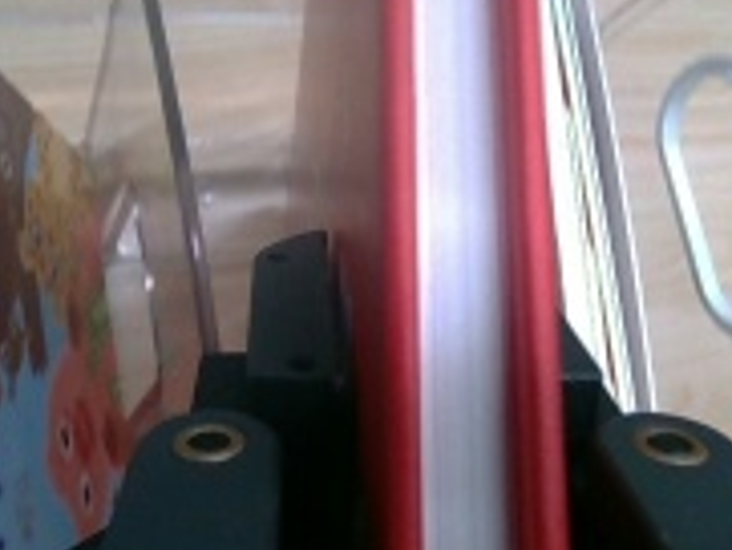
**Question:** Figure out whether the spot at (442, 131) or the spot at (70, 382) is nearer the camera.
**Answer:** the spot at (442, 131)

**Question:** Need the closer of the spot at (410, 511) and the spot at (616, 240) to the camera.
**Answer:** the spot at (410, 511)

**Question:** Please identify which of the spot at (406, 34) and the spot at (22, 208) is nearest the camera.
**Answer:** the spot at (406, 34)

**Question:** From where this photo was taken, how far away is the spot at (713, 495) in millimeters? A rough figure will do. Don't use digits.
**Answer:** seventy-one millimetres

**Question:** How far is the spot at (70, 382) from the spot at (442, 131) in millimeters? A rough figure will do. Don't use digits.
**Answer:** one hundred seventy-three millimetres

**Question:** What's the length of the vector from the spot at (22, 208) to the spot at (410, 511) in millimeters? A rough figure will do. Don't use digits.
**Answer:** one hundred seventy-one millimetres

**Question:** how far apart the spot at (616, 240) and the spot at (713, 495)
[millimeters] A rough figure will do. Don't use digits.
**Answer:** one hundred forty-six millimetres

